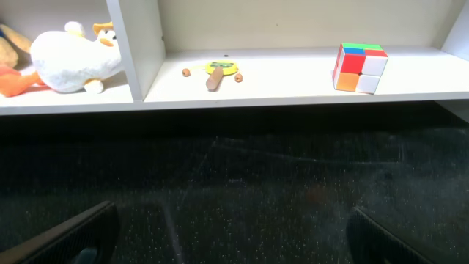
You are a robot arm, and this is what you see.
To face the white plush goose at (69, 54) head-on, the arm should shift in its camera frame up.
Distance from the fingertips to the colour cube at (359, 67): 27 cm.
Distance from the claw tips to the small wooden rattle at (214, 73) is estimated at 27 cm.
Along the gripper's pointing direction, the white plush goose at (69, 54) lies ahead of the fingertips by 22 cm.
